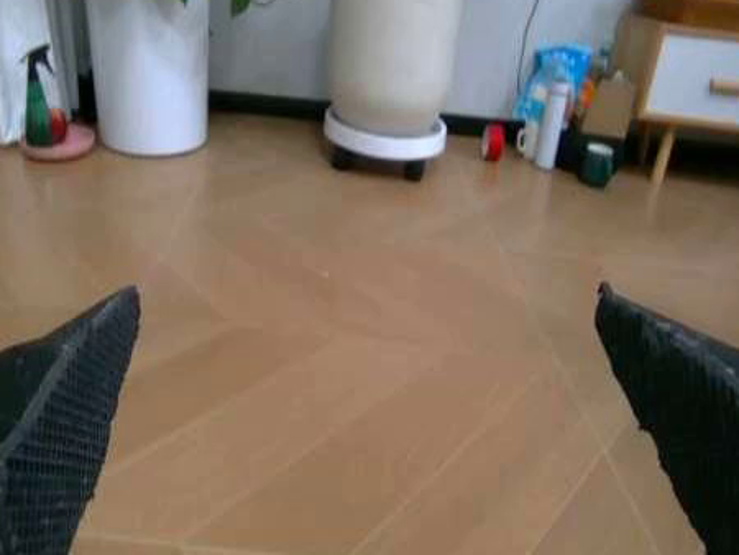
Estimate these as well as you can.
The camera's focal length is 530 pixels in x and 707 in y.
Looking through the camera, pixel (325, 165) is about 177.3 centimeters away.
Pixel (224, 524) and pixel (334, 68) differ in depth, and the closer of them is pixel (224, 524).
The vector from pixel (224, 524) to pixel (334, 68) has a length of 127.7 centimeters.
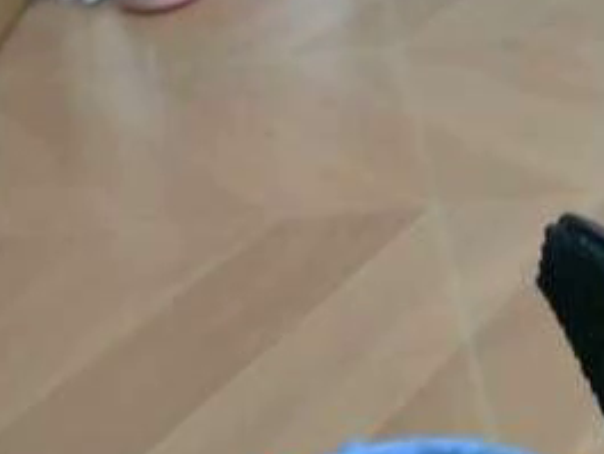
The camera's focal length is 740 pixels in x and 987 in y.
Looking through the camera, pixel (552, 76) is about 123.3 centimeters away.
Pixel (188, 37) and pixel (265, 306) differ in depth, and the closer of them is pixel (265, 306).
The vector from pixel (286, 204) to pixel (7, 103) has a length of 60.4 centimeters.
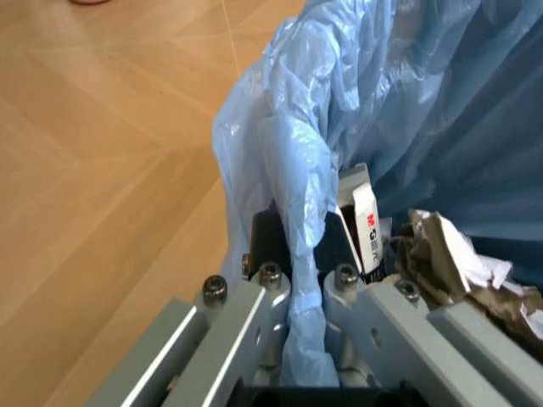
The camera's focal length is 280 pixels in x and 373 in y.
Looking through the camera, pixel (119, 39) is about 87.0 centimeters away.
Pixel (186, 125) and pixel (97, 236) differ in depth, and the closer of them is pixel (97, 236).
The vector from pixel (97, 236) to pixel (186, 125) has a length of 28.4 centimeters.
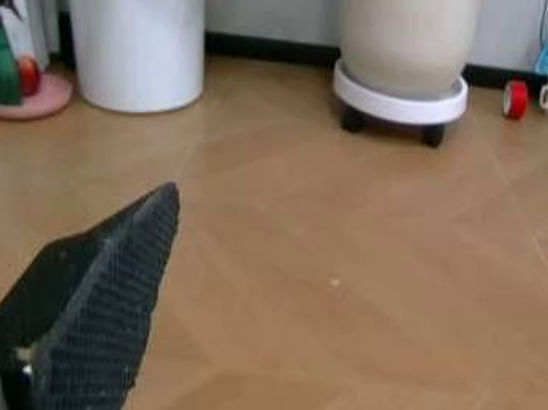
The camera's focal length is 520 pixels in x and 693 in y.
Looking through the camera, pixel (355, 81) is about 147.2 centimeters away.
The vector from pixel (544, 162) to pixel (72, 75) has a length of 147.0 centimeters.
